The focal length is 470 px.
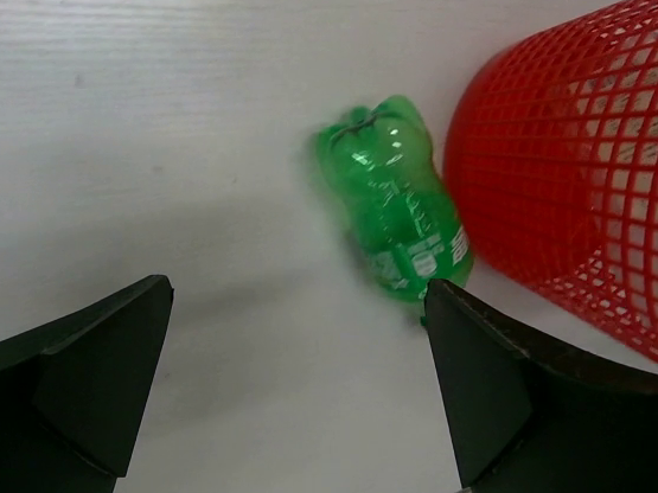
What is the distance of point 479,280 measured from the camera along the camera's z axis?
0.35 m

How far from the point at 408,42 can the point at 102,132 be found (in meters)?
0.18

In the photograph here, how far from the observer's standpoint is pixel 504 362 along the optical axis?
9.2 cm

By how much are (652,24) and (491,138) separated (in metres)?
0.09

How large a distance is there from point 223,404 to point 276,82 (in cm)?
19.1

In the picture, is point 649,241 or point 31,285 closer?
point 649,241

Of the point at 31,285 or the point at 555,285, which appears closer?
the point at 31,285

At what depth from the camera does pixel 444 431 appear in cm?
37.6

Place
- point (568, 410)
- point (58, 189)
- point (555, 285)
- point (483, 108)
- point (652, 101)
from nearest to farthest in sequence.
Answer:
point (568, 410) → point (652, 101) → point (58, 189) → point (555, 285) → point (483, 108)

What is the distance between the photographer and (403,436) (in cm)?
35.7

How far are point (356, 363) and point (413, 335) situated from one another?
4.7cm

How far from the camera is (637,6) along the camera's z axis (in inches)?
8.84

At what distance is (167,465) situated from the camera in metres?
0.28

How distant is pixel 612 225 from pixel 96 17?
0.817 feet

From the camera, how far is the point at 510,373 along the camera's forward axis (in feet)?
0.29

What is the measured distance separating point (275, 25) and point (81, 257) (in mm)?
155

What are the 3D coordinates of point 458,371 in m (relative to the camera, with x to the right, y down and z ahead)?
(0.033, 0.032, 0.120)

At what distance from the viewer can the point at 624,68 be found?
0.674 ft

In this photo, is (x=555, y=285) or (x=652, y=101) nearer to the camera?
(x=652, y=101)

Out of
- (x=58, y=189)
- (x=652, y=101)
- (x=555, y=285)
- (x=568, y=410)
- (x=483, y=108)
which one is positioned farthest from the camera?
(x=483, y=108)

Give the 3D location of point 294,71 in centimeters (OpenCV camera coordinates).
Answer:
(-1.9, -9.5, 25.0)

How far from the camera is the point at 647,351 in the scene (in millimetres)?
218

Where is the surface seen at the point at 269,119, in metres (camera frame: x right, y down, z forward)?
(-0.032, -0.069, 0.251)
